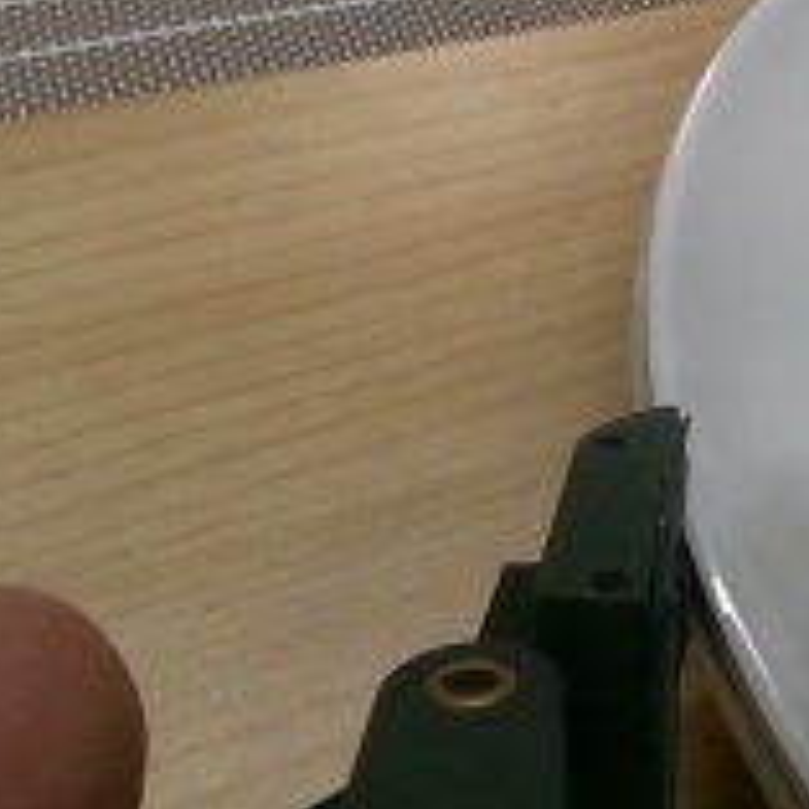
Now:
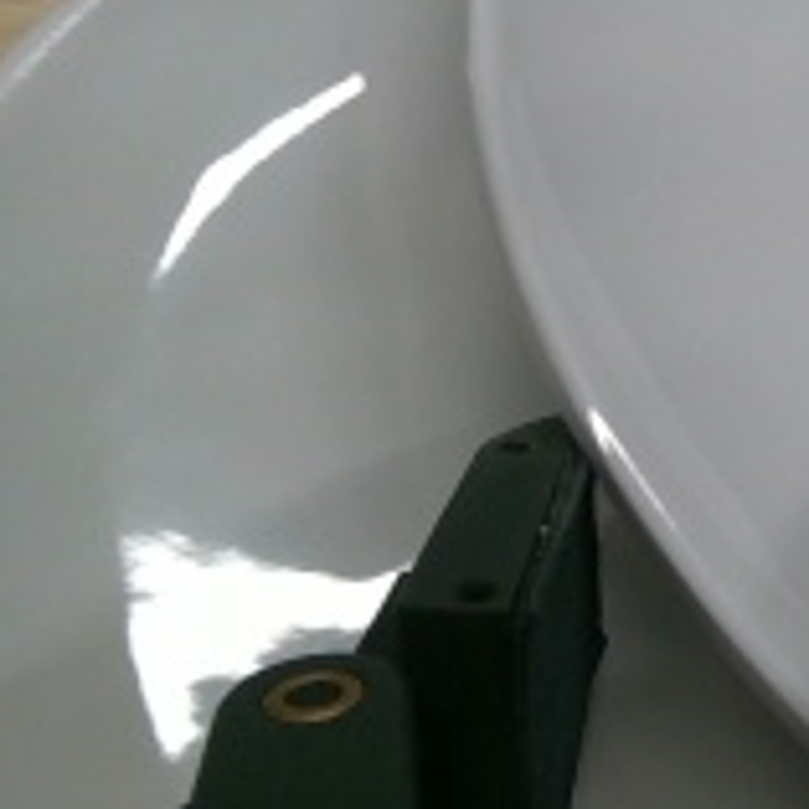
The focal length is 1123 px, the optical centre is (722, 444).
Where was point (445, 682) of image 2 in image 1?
on the gripper
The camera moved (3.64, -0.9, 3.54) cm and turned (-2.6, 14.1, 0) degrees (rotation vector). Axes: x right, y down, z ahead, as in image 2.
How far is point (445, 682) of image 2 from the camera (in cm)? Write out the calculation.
In image 1: it moves with the camera, so can't triangulate
Depth by eye ~ 7.0 cm
